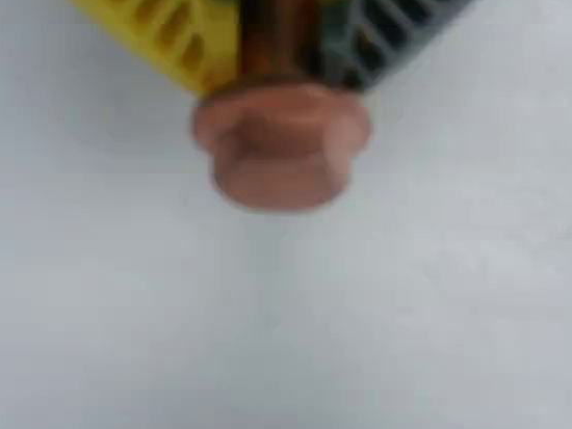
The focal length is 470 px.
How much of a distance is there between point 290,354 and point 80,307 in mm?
76

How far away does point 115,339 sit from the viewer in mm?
166

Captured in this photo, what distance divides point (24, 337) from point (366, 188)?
5.42 inches

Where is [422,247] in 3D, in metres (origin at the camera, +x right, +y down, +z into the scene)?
(0.054, 0.013, 0.189)

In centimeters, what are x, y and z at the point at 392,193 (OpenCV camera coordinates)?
(4.4, -0.9, 19.7)

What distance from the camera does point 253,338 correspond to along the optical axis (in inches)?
6.68

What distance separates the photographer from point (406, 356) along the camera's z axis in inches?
6.74

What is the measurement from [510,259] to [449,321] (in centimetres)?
3.8

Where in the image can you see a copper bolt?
(282, 151)

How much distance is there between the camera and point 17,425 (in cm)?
15.4

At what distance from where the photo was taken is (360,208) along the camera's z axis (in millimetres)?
193

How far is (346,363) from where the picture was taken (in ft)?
0.554

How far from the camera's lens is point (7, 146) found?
0.190 metres

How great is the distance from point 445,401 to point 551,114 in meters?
0.138

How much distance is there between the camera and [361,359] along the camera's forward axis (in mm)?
170
